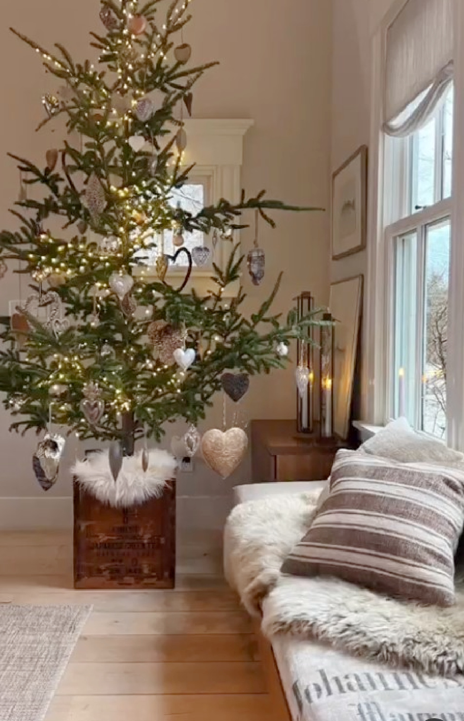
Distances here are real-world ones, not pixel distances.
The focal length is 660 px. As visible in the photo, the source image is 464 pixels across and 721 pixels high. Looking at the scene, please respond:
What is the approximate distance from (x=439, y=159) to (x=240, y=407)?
5.68ft

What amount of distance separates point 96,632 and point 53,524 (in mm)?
1325

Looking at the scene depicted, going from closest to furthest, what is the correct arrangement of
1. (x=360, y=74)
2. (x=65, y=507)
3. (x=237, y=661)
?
(x=237, y=661), (x=360, y=74), (x=65, y=507)

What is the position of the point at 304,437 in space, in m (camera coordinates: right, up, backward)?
(0.34, -0.36, -3.09)

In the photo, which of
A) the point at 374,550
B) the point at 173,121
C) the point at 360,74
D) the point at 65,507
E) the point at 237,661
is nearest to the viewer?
the point at 374,550

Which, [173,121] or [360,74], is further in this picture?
[360,74]

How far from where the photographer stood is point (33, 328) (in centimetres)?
239

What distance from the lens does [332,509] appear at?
179 cm

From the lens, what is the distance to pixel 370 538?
1.63 metres

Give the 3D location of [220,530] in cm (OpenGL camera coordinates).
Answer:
(-6, -91, -352)

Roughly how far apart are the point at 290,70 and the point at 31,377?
218cm

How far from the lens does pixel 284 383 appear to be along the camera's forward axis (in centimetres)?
359

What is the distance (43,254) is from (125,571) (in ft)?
4.27

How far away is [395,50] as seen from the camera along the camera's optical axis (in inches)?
101

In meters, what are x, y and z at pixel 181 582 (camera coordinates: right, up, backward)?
(-0.21, -0.93, -2.74)

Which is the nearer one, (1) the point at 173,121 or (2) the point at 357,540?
(2) the point at 357,540

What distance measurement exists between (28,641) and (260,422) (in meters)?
1.65

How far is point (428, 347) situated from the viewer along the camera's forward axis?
249 centimetres

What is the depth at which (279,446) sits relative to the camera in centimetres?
287

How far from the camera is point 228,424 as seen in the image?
142 inches

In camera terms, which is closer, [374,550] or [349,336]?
[374,550]

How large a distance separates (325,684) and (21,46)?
3.36m

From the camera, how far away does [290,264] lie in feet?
11.7
